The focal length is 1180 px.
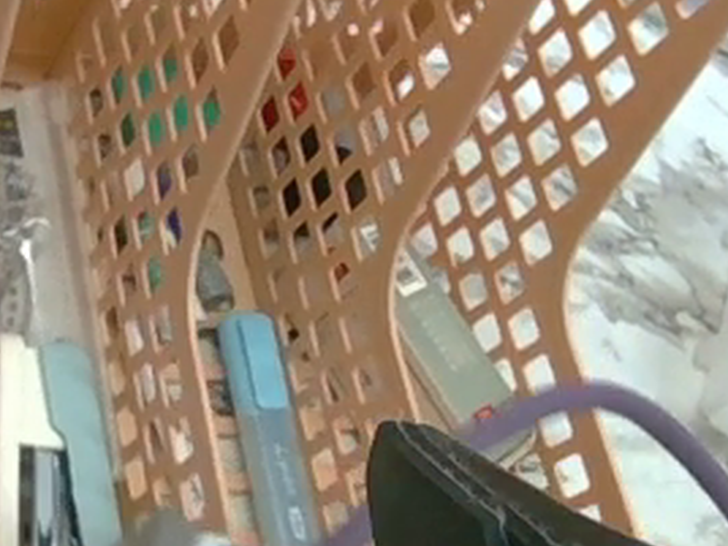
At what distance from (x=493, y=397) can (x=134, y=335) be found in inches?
5.76

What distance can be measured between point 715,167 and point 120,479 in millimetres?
439

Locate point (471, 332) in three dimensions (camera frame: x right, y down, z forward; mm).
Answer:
(39, 24, 481)

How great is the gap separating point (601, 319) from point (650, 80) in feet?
0.704

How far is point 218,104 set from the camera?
15.73 inches

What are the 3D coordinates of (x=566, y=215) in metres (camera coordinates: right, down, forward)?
(0.069, -0.020, 0.452)

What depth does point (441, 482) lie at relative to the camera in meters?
0.128

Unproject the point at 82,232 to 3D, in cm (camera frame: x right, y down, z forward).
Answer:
(-11.2, -1.7, 45.9)

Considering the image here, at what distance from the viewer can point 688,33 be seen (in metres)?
0.426

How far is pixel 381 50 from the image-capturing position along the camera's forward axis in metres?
0.447

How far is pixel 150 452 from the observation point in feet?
1.405

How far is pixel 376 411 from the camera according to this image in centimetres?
46.3

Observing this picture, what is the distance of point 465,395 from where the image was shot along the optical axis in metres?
0.483

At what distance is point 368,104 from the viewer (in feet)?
1.482

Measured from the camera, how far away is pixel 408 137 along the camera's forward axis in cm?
44.1
